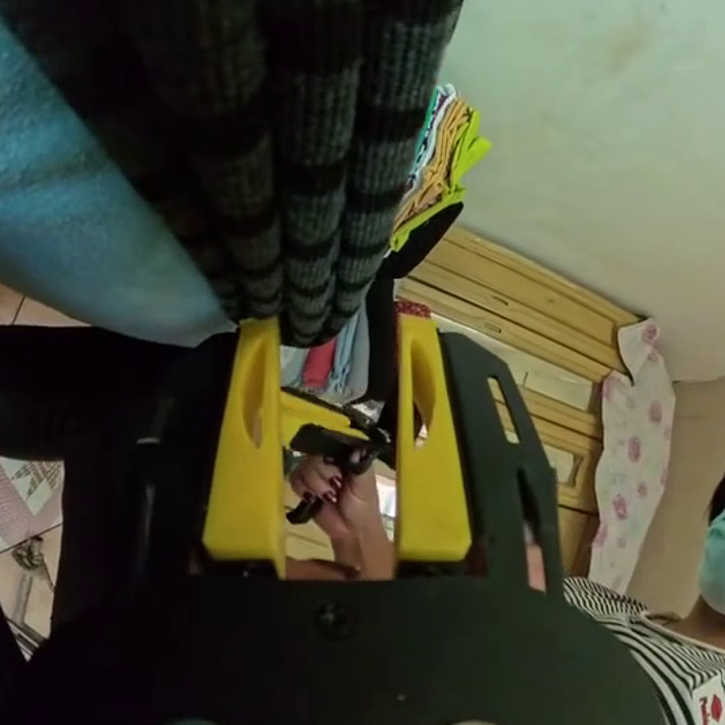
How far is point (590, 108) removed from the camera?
0.88 m

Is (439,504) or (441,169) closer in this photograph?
(439,504)

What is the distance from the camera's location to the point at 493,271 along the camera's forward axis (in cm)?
177.6

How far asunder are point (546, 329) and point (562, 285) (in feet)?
0.91

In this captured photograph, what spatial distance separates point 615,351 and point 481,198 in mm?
1121

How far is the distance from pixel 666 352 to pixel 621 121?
1.78 meters

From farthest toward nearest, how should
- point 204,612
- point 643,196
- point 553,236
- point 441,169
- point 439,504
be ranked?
point 553,236
point 643,196
point 441,169
point 439,504
point 204,612

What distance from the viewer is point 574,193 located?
1277 mm

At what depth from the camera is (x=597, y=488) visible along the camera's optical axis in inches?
67.19

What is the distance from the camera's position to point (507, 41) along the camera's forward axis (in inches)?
30.38

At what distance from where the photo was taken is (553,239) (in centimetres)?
161.4

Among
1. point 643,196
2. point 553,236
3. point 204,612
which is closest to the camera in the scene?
point 204,612

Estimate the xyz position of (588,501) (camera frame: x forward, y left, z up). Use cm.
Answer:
(176.3, -120.6, -75.2)

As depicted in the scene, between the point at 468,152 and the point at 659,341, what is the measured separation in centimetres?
196.6

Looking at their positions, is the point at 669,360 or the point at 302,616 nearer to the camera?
the point at 302,616

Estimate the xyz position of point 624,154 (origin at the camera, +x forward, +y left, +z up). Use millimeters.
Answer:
(990, -906, 676)

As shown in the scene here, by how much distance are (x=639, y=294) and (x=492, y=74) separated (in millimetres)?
1440

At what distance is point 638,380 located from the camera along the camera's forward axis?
1811mm

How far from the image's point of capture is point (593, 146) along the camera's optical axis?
1.02 metres

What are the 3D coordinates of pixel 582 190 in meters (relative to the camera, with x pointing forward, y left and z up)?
(1.246, -0.871, 0.646)

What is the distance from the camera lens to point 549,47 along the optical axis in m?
0.74

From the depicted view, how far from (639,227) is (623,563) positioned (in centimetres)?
171.7
